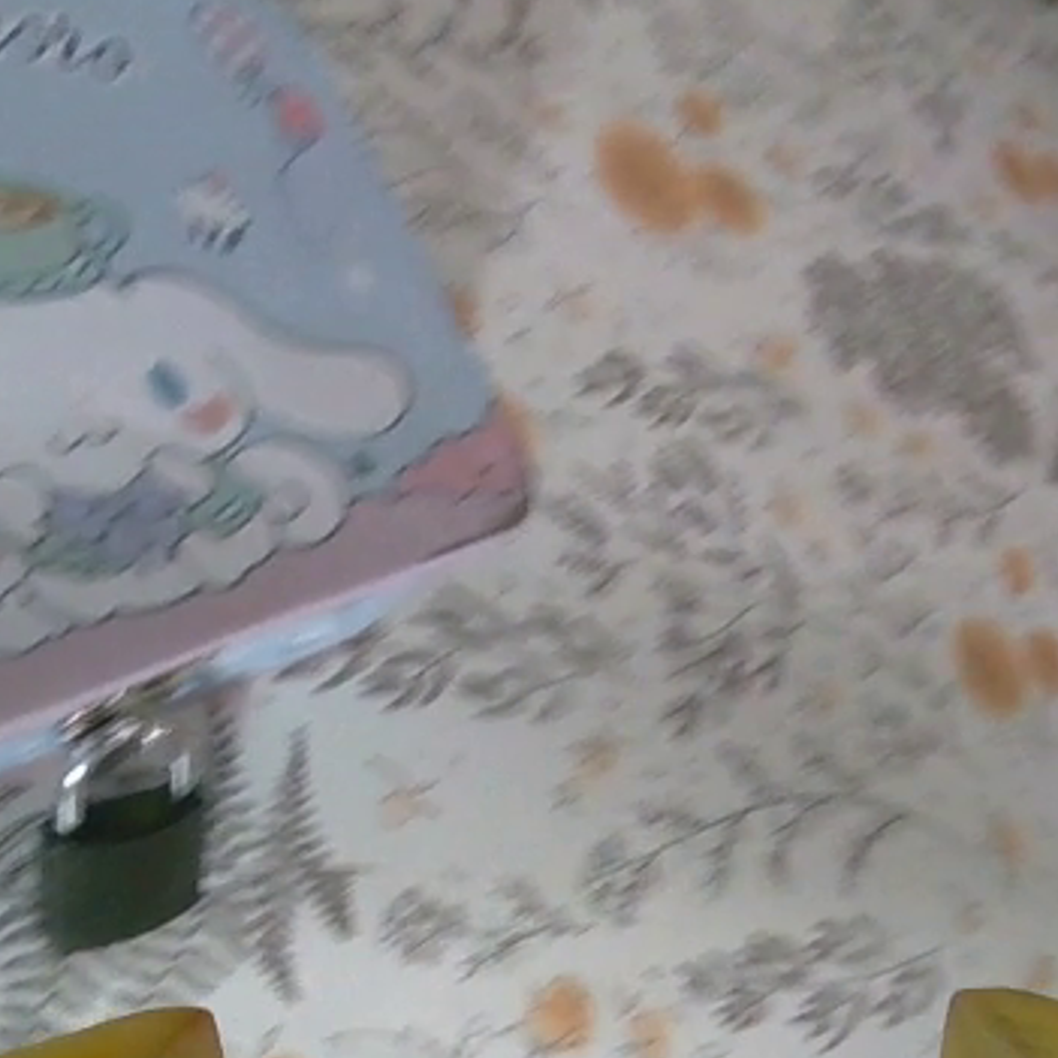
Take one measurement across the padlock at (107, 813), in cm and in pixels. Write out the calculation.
Physical size ~ 2.8 cm
Edges: (52, 813), (203, 813)
Apparent size = 203 - 52 = 151 px
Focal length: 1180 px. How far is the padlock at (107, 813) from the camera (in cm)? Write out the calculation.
Depth = focal length * physical size / apparent size = 1180 * 2.8 / 151 = 21.9 cm
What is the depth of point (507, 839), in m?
0.298
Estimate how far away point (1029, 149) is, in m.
0.620
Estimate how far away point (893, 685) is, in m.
0.406
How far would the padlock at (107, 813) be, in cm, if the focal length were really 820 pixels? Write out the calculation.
Depth = focal length * physical size / apparent size = 820 * 2.8 / 151 = 15.2 cm
